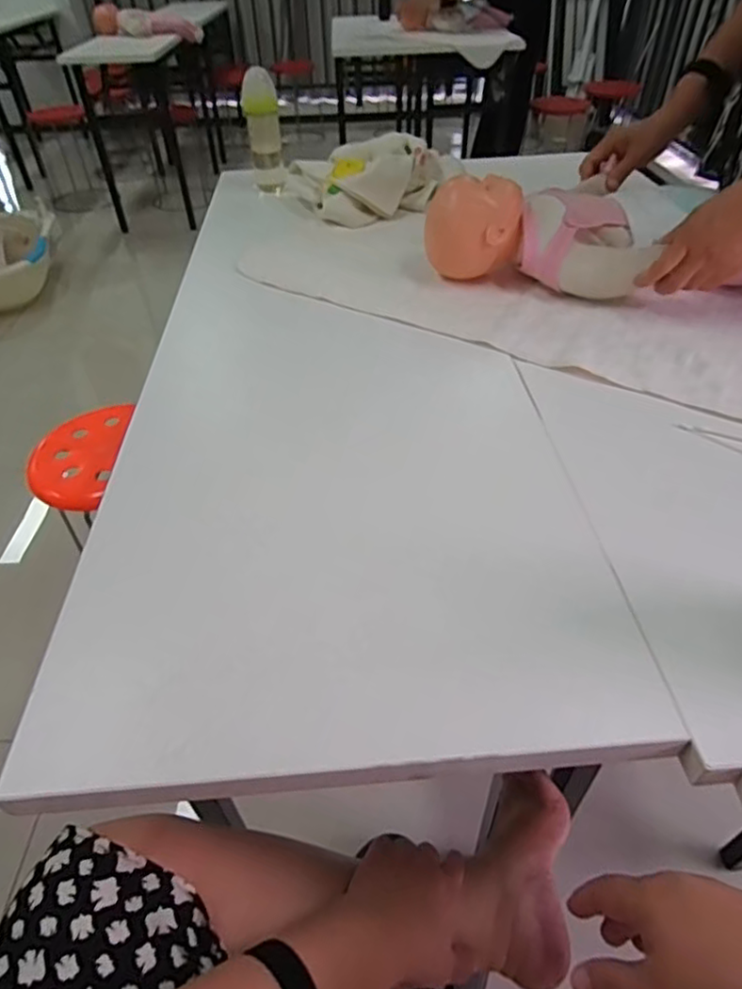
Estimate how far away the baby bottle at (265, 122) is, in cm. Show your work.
Opposite edges: (254, 65), (272, 192)
Actual size ≈ 22.5 cm
Size in pixels = √((272 - 254)² + (192 - 65)²) = 128 px
Focal length ≈ 590 px
Depth = focal length × actual size / size in pixels = 590 × 22.5 / 128 = 103.7 cm
